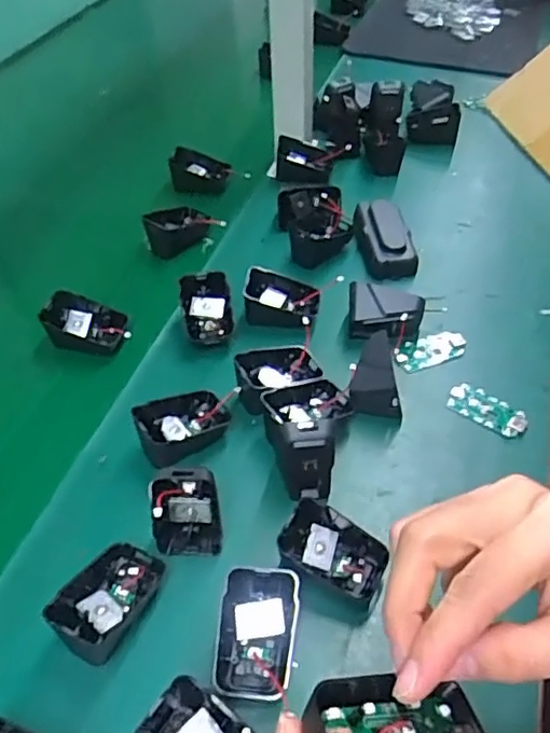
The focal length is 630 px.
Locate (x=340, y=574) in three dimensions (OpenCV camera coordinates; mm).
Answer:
(42, 133, 403)

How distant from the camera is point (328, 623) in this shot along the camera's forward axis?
0.399m

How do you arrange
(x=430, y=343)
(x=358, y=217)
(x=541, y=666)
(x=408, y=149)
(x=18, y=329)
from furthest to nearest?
1. (x=18, y=329)
2. (x=408, y=149)
3. (x=358, y=217)
4. (x=430, y=343)
5. (x=541, y=666)

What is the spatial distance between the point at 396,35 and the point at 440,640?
3.543 feet

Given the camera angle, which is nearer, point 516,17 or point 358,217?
point 358,217

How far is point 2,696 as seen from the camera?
0.374 metres

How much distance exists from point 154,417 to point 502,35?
3.299ft

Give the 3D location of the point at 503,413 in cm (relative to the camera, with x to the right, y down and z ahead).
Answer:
(18.7, 3.9, 50.6)

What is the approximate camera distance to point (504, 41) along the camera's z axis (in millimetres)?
1102

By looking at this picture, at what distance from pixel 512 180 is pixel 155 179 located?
115.6cm

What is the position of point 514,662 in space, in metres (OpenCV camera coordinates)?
(0.081, 0.100, 0.208)

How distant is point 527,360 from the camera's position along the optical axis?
1.799 feet

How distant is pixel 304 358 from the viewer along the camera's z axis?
21.15 inches

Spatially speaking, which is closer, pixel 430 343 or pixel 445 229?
pixel 430 343

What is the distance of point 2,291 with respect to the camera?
110.6cm

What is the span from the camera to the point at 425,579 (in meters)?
0.223

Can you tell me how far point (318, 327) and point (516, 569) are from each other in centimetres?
37.6

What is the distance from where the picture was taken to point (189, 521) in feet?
1.422

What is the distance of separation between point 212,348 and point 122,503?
0.541ft

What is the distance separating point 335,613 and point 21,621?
19.7 centimetres

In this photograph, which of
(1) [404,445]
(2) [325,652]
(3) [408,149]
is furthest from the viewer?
(3) [408,149]

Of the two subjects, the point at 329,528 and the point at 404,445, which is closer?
the point at 329,528

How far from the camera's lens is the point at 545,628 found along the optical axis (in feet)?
0.701
